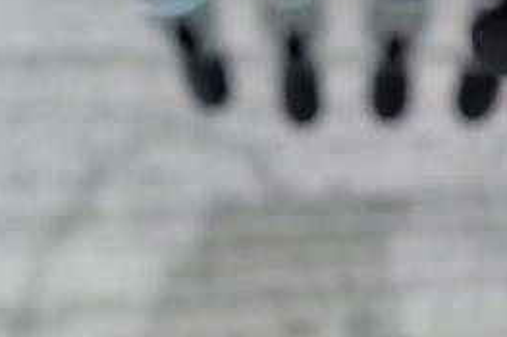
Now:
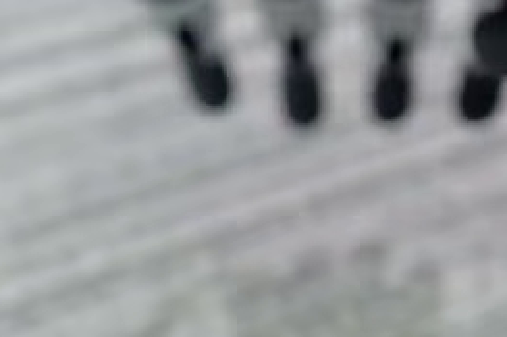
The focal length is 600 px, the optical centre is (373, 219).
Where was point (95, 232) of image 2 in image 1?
[105, 13]
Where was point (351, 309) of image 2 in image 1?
[296, 150]
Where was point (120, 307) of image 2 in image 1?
[109, 84]
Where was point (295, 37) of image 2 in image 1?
on the gripper
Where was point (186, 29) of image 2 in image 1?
on the gripper
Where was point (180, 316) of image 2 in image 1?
[155, 108]
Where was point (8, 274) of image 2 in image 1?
[24, 25]
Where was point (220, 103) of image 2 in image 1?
on the gripper
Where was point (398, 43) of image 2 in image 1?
on the gripper
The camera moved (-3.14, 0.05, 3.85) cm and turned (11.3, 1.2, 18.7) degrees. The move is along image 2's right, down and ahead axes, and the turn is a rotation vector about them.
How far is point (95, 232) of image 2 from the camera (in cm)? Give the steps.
Match in image 1: (105, 13)
Lens distortion: small
Corrected for the turn = (105, 13) rotated by (-11.3, -1.2, -18.7) degrees = (67, 230)
Disparity in x = 67 - 95 = -28 px
Pixels from centre = 67 - 373 = -306 px
Depth = (focal length * move right - pixels from centre * move ahead) / disparity = (600 * (-3.14) - (-306) * 3.85) / (-28) = (-1884 - (-1178.1)) / (-28) = -705.9 / (-28) = 25.2 cm
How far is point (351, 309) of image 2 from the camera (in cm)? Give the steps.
Match in image 1: (296, 150)
Lens distortion: small
Corrected for the turn = (296, 150) rotated by (-11.3, -1.2, -18.7) degrees = (284, 297)
Disparity in x = 284 - 351 = -67 px
Pixels from centre = 284 - 373 = -89 px
Depth = (focal length * move right - pixels from centre * move ahead) / disparity = (600 * (-3.14) - (-89) * 3.85) / (-67) = (-1884 - (-342.65)) / (-67) = -1541.35 / (-67) = 23.0 cm
